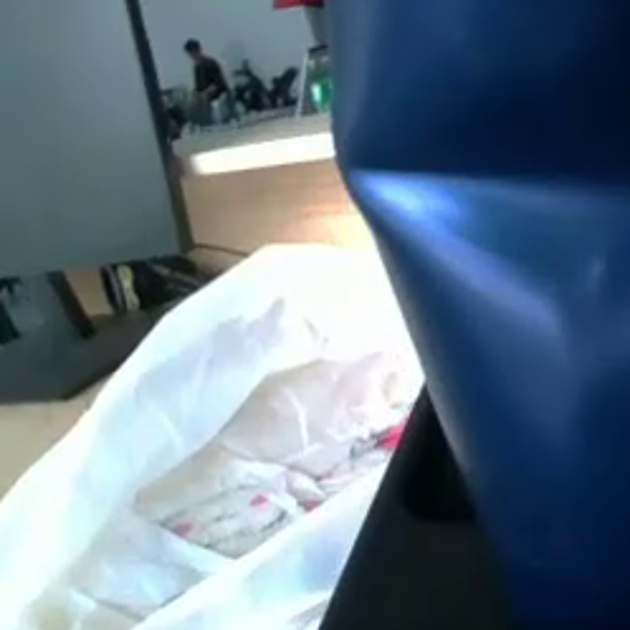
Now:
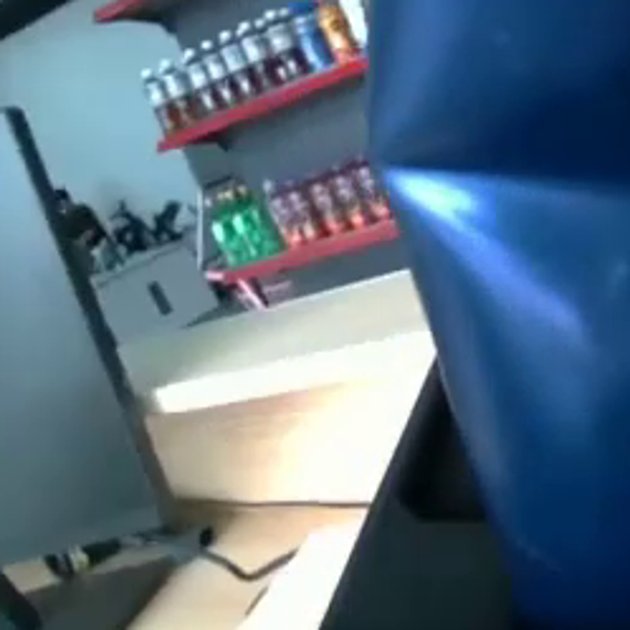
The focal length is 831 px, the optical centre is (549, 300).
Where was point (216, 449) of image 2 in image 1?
[242, 229]
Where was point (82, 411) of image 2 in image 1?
[132, 159]
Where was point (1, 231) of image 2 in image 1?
[90, 8]
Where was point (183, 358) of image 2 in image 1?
[219, 140]
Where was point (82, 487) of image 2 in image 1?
[125, 220]
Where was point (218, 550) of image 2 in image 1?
hidden
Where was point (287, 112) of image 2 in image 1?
out of view
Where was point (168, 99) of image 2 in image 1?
out of view
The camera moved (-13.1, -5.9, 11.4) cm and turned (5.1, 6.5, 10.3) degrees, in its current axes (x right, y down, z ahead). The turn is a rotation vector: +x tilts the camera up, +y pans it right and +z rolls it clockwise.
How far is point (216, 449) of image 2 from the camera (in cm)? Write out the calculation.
Match in image 1: (242, 229)
Lens distortion: small
Without the rotation = (242, 229) rotated by (-5.1, -6.5, -10.3) degrees = (129, 369)
Shift in x = 129 - 216 = -87 px
Pixels from centre = 129 - 549 = -420 px
Depth = (focal length × move right - pixels from centre × move ahead) / shift = (831 × (-13.1) - (-420) × 11.4) / (-87) = (-10886.1 - (-4788)) / (-87) = -6098.1 / (-87) = 70.1 cm
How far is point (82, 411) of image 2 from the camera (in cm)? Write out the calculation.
Match in image 1: (132, 159)
Lens distortion: small
Without the rotation = (132, 159) rotated by (-5.1, -6.5, -10.3) degrees = (-3, 317)
Shift in y = 317 - 411 = -94 px
Pixels from centre = 317 - 300 = 17 px
Depth = (focal length × move down - pixels from centre × move ahead) / shift = (831 × (-5.9) - 17 × 11.4) / (-94) = (-4902.9 - 193.8) / (-94) = -5096.7 / (-94) = 54.2 cm
